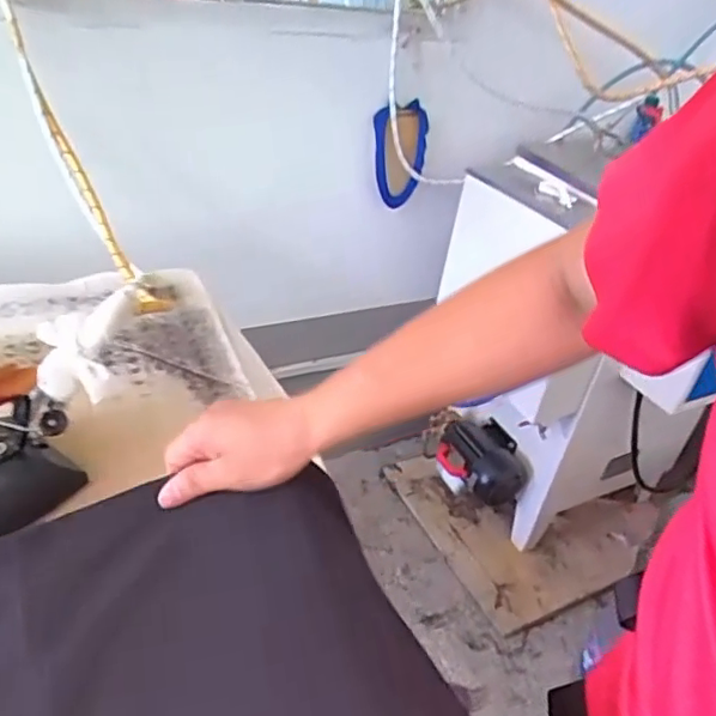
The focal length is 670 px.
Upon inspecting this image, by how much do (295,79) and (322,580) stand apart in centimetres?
96.9

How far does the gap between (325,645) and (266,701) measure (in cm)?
5.1

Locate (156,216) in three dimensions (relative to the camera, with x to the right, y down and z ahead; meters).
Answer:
(-0.408, -0.287, 1.360)

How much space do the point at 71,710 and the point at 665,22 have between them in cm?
151.3

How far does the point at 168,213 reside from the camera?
4.482 ft

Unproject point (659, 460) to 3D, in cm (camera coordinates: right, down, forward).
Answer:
(73.0, 24.8, 163.1)

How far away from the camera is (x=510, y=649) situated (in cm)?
145.1

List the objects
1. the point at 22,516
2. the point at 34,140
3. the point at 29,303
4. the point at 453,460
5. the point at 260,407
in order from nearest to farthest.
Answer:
the point at 260,407 → the point at 22,516 → the point at 29,303 → the point at 34,140 → the point at 453,460

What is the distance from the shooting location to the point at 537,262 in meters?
0.486

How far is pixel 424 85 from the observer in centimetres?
127.6

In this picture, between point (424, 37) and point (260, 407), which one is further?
point (424, 37)

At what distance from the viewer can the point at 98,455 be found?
2.146 ft

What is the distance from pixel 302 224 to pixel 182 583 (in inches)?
42.12

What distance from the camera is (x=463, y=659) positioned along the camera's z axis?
1421 millimetres

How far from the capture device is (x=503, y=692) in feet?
4.493

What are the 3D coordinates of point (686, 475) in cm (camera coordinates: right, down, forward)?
(80.4, 28.8, 164.6)

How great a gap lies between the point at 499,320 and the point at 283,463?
0.189m

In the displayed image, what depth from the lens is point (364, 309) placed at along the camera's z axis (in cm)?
159.1

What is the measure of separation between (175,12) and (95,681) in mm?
917

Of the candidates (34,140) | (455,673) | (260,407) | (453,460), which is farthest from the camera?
(453,460)

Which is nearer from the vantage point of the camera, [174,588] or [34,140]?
[174,588]

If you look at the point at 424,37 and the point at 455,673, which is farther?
the point at 455,673

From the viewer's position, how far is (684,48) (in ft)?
4.703
